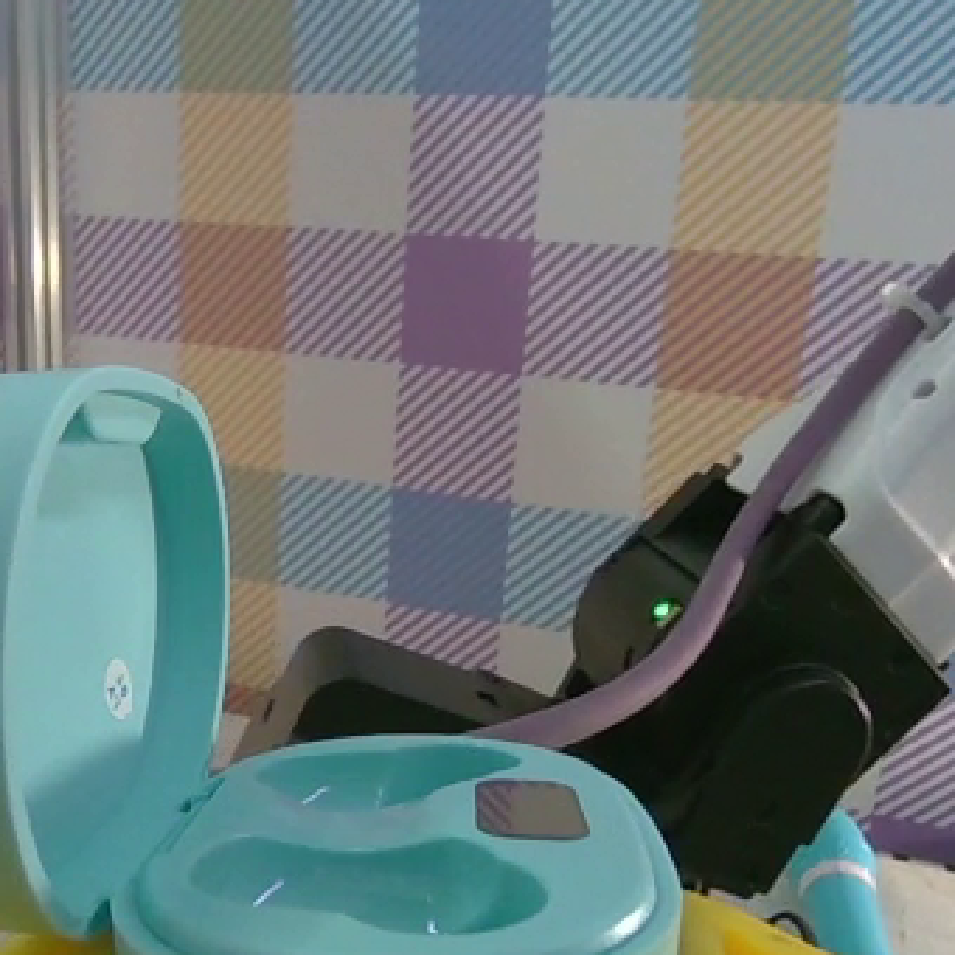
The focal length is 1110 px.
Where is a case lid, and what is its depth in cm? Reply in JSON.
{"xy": [60, 644], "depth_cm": 9.2}
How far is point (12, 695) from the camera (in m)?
0.07
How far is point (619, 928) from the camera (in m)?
0.07
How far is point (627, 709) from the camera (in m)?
0.24
